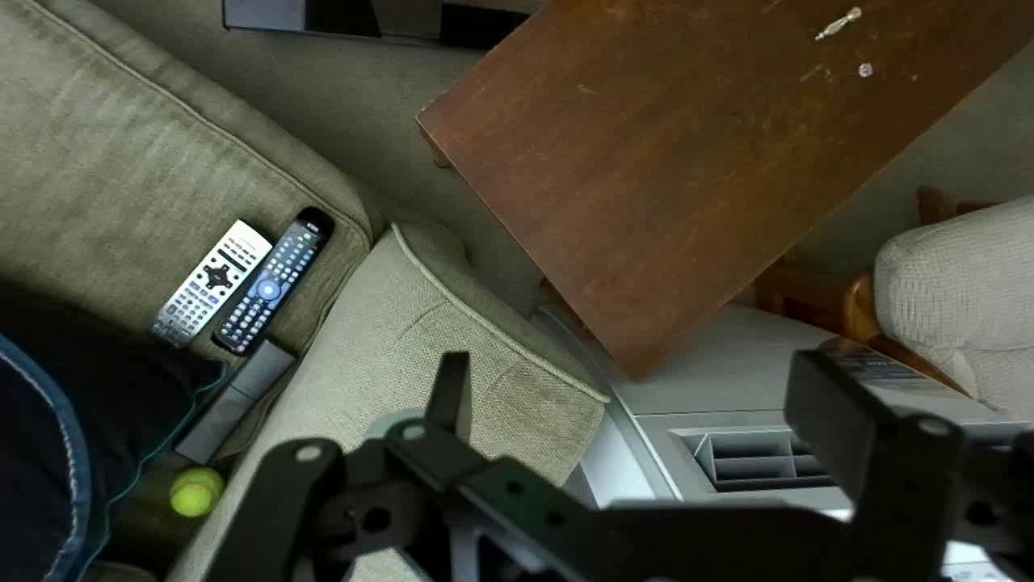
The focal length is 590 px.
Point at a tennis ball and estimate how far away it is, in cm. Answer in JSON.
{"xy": [197, 491], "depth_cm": 75.5}
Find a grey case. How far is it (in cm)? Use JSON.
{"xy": [230, 408], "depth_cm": 77.6}
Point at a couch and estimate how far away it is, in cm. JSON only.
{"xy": [120, 162], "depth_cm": 71.1}
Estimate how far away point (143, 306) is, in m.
0.742
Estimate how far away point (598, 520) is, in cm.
8.5
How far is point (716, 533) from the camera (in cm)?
9.0
